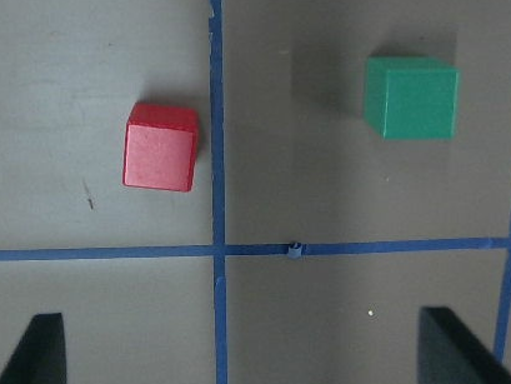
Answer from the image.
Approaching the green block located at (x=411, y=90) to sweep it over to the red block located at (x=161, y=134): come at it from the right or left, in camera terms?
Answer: right
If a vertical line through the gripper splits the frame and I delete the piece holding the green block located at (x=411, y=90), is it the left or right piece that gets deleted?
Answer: right
